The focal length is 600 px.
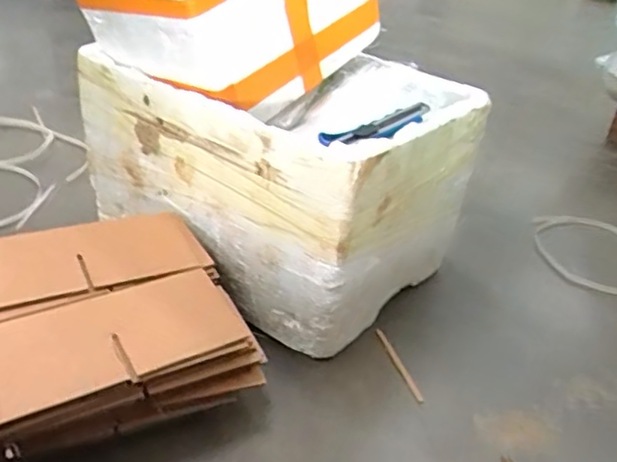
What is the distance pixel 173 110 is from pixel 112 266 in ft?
0.689

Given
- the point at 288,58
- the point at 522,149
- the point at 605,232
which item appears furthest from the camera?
the point at 522,149

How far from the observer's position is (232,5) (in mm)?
698

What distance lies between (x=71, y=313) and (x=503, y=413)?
52.3cm

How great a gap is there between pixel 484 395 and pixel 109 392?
0.462 meters

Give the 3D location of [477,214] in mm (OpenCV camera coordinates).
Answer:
(353, -34, 1253)

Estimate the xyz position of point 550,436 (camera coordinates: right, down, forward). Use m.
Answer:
(0.287, 0.244, 0.713)

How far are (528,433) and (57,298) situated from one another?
56.8cm

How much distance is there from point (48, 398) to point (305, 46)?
0.531 meters

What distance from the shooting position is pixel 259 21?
2.410 ft

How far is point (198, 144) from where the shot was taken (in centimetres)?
75.5

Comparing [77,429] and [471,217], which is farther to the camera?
[471,217]

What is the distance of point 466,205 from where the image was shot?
1260mm

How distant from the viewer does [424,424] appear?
712 millimetres

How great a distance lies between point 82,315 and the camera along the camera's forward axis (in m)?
0.645

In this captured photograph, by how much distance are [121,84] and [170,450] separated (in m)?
0.475

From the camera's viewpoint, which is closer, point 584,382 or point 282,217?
point 282,217

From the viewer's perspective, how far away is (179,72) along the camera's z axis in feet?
2.483

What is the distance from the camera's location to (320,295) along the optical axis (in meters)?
0.727

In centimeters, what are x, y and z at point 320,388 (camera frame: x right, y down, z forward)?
(1.4, 19.5, 74.4)

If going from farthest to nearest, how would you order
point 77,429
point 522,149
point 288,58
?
point 522,149 → point 288,58 → point 77,429

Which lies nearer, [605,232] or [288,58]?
[288,58]

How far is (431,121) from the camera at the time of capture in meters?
0.747
